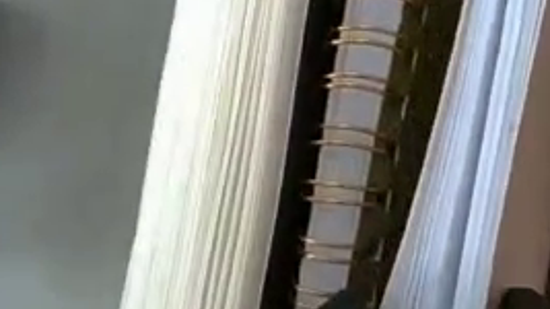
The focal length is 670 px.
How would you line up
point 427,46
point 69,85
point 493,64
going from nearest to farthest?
point 493,64
point 427,46
point 69,85

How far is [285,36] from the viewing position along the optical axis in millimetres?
117

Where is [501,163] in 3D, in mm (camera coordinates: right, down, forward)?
(33, 1, 92)

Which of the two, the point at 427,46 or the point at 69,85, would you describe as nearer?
the point at 427,46

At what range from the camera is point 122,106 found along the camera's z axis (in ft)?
5.931

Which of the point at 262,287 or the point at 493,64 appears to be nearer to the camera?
the point at 493,64

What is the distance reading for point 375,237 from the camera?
0.369ft

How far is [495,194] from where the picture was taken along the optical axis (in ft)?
0.302

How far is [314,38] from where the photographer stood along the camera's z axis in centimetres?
11.8

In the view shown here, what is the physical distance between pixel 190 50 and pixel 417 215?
0.055m

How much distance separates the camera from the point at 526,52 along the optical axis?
9.4cm

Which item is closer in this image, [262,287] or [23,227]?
[262,287]

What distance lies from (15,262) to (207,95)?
2031mm

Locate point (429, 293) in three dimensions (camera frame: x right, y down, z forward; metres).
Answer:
(0.022, 0.020, 0.094)

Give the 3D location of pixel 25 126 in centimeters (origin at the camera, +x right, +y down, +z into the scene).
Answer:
(-70.8, -7.5, 206.3)

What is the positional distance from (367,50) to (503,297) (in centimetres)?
4.7

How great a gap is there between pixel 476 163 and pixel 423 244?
0.014 m

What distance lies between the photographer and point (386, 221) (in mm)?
114

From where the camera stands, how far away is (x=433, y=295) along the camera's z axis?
0.307ft

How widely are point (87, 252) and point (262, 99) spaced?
5.832 feet

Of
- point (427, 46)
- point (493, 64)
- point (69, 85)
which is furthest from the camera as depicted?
point (69, 85)

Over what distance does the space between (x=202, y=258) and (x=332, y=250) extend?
0.025 m

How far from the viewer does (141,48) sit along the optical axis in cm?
179.5
